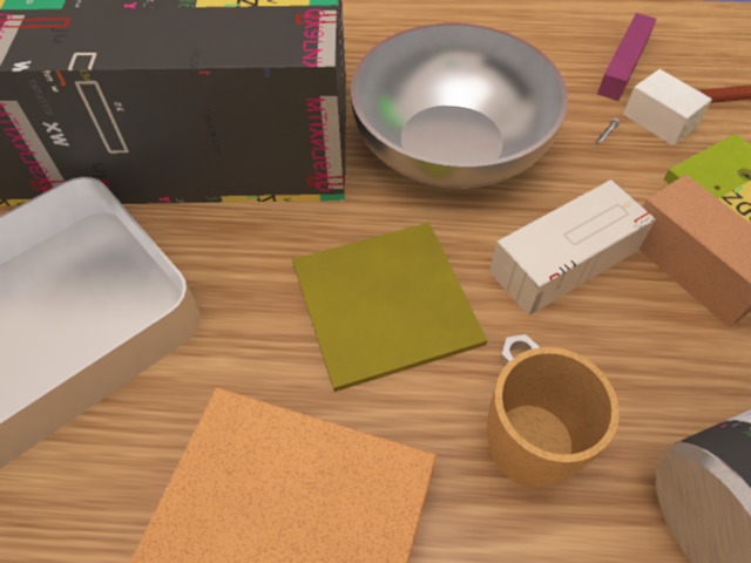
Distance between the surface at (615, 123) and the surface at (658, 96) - 3cm
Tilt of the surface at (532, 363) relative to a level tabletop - 89 degrees
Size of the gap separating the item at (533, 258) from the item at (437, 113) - 3cm
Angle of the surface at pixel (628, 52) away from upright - 90 degrees
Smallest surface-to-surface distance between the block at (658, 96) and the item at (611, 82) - 1cm
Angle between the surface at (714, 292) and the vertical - 0 degrees
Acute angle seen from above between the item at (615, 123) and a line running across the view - 51 degrees
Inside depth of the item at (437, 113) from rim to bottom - 5cm
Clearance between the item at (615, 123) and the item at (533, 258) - 6cm
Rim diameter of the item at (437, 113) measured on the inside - 14cm
